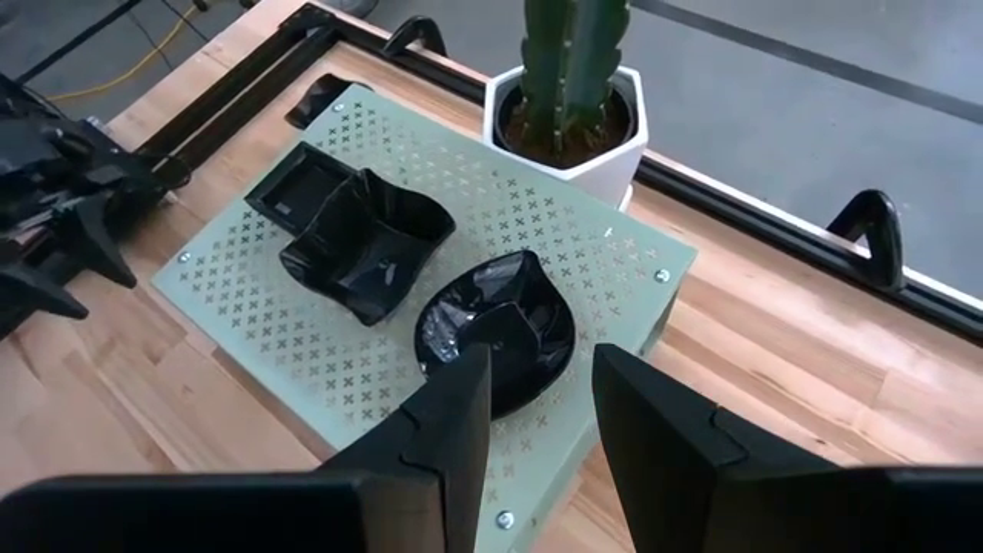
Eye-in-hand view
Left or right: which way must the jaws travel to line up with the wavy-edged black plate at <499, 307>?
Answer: Confirmed: left.
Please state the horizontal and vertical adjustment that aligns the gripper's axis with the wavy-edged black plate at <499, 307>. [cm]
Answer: It's 1.1 centimeters left and 6.4 centimeters down in the gripper's frame.
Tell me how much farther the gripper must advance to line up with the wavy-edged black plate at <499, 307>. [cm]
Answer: Approx. 17.0 centimeters.
